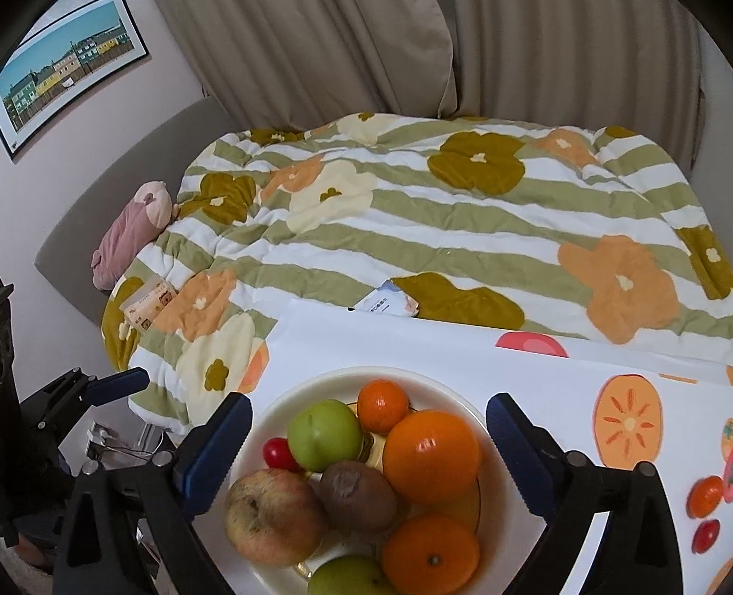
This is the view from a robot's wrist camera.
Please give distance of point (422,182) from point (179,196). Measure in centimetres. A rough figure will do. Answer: about 87cm
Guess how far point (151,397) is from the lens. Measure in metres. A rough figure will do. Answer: about 0.53m
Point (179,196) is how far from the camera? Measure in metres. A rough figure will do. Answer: about 0.89m
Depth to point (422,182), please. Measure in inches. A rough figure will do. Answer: about 27in
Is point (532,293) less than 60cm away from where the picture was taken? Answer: yes
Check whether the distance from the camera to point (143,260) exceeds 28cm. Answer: yes
